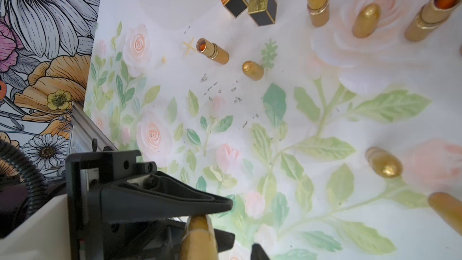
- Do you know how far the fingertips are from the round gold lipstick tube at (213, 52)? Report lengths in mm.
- Looks like 230 millimeters.
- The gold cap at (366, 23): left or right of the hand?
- Pretty sure it's right.
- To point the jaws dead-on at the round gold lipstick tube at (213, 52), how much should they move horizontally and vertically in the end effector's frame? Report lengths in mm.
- Move 1 millimeter right and 76 millimeters up.
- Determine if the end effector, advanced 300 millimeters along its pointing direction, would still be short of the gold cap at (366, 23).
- no
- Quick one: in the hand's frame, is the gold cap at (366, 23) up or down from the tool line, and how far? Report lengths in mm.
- The gripper should go 103 millimeters up.
